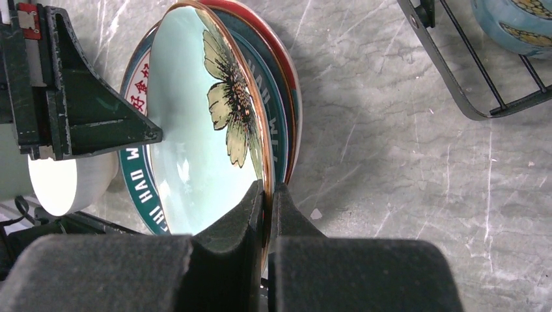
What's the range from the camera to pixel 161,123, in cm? The depth is 26 cm.
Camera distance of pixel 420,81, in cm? Approximately 19 cm.
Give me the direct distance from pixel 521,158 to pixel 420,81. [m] Approximately 0.08 m.
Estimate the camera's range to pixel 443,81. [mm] Roughly 185 mm.
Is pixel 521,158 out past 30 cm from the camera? no
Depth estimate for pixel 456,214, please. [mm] Pixel 456,214 sits about 186 mm away.
